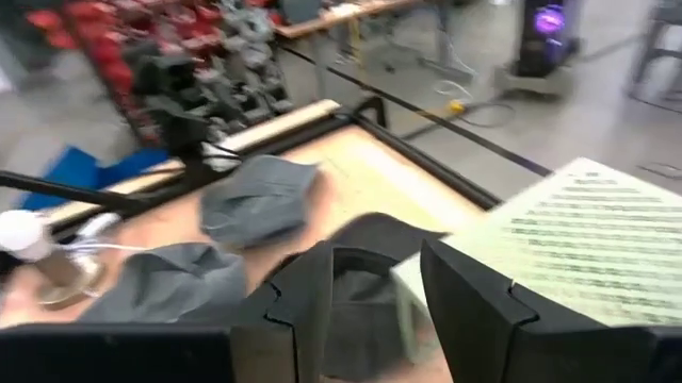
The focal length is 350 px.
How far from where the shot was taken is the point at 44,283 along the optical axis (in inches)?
22.61

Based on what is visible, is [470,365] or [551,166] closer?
[470,365]

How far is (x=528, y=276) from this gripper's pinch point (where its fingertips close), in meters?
0.191

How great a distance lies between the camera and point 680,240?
9.70 inches

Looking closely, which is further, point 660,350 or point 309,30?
point 309,30

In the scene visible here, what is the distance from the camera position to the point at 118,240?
0.652 metres

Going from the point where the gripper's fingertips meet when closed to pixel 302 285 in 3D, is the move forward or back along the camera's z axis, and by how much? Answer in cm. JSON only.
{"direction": "back", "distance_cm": 3.7}

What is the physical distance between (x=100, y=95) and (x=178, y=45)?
1.041 m

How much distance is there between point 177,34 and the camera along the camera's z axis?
2173mm

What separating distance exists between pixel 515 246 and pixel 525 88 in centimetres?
276.5

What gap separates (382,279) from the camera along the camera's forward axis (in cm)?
45.7

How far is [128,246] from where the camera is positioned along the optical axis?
63.4 centimetres

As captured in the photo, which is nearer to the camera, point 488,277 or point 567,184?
point 488,277

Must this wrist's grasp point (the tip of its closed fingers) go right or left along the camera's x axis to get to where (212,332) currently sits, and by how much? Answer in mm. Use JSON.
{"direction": "left", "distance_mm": 24}

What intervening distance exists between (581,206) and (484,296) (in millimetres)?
281

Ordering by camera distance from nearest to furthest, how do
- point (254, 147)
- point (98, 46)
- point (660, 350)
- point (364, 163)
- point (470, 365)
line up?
point (660, 350), point (470, 365), point (364, 163), point (254, 147), point (98, 46)

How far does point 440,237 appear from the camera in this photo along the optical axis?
1.628 ft

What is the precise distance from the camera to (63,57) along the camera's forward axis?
2.629 meters

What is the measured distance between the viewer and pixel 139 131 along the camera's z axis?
2613 mm

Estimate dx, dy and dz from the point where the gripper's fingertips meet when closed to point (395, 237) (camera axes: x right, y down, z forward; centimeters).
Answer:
(6.7, 4.5, 39.2)

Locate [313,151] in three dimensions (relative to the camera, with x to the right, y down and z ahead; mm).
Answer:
(-64, -96, 772)

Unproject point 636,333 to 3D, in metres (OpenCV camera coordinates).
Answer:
(0.032, 0.015, 0.037)

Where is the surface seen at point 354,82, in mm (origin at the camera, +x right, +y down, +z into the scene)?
(126, -1189, 3644)

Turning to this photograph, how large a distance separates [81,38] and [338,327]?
2910 millimetres

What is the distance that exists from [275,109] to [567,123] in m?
2.039

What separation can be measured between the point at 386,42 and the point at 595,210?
464.6 cm

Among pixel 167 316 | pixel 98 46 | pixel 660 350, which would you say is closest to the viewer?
pixel 660 350
